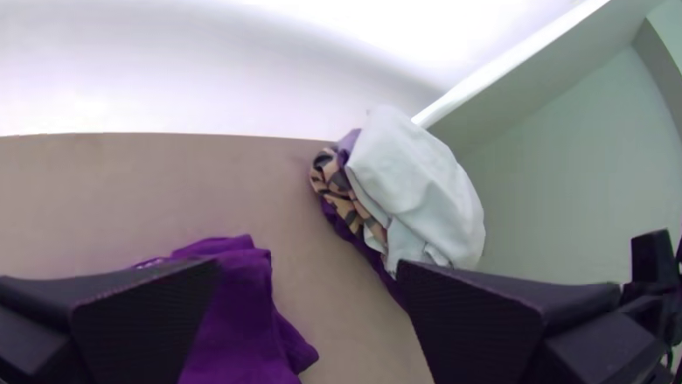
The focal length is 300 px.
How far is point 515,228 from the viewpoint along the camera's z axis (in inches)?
61.94

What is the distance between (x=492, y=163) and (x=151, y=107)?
5.709 feet

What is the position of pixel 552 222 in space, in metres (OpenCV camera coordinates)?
(1.205, 0.171, 1.397)

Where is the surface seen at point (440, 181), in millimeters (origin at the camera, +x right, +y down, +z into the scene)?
(142, -15, 415)

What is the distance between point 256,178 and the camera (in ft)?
1.279

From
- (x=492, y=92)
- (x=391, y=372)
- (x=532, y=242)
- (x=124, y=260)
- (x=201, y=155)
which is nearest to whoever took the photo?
(x=124, y=260)

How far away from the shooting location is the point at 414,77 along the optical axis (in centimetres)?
65.8

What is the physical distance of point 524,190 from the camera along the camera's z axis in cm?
151.6

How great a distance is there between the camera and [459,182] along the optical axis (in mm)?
479

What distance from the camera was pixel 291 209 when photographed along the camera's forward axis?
1.338 ft

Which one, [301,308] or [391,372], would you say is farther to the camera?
[391,372]

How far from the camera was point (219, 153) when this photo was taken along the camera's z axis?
0.364m

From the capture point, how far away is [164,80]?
0.336 metres

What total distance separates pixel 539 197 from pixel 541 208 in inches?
2.56

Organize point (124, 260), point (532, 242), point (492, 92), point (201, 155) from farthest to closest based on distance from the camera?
1. point (532, 242)
2. point (492, 92)
3. point (201, 155)
4. point (124, 260)

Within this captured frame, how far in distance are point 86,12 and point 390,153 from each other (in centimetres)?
39.9

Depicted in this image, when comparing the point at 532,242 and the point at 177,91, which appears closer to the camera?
the point at 177,91

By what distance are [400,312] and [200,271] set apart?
1.454ft

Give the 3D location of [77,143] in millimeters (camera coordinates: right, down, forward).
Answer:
(-280, -53, 229)

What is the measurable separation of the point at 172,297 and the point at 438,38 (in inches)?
24.21

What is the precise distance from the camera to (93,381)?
0.117 feet

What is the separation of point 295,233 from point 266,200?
0.058 meters
